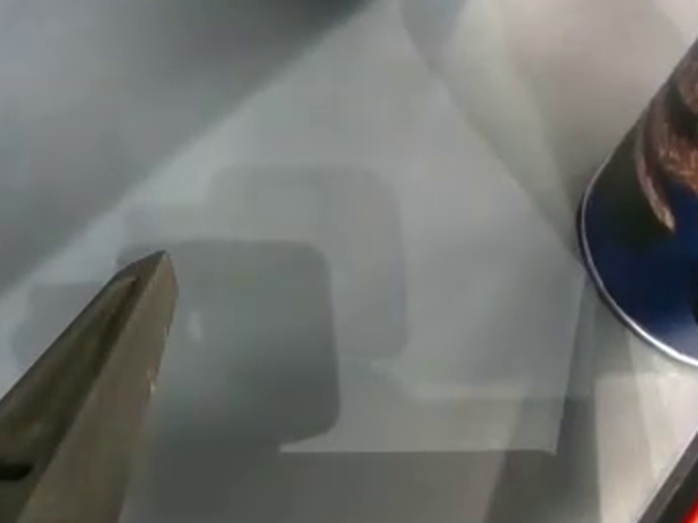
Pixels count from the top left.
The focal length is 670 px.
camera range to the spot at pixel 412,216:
17 cm
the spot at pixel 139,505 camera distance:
14 cm
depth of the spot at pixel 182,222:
16 cm
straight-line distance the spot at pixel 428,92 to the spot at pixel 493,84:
2 cm
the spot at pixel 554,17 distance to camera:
19 cm
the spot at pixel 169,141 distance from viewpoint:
17 cm
